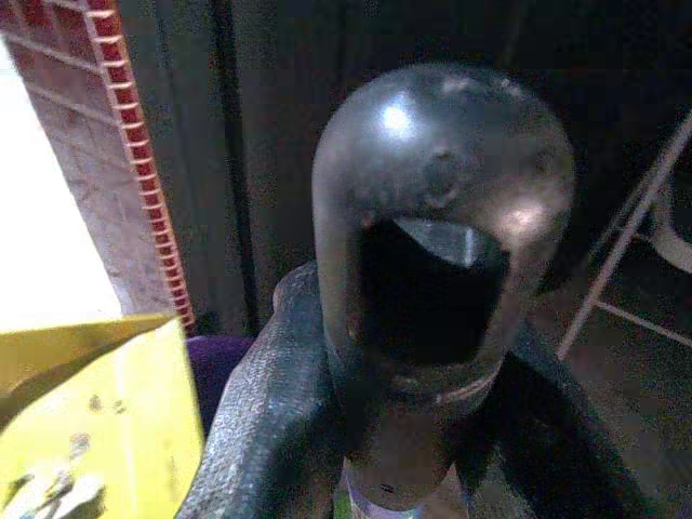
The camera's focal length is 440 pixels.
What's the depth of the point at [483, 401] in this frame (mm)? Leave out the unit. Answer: 68
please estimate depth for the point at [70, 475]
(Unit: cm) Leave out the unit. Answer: 44.8
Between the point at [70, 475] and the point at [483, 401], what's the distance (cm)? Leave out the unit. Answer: 52.6
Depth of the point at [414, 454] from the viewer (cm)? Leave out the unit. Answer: 6.9
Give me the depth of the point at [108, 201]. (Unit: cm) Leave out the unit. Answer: 58.5
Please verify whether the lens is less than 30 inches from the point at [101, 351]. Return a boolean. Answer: True
